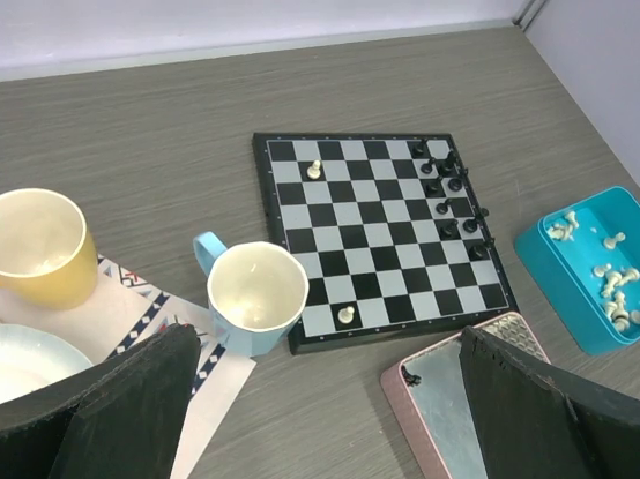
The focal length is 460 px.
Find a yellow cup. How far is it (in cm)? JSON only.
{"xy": [30, 242], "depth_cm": 40.5}
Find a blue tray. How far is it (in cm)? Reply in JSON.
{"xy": [562, 264], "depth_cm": 55.4}
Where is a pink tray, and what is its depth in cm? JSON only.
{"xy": [431, 409], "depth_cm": 48.3}
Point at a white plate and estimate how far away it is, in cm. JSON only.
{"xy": [15, 360], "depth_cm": 37.9}
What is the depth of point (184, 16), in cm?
59.0
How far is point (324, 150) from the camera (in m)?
0.576
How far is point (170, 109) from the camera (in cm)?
56.1
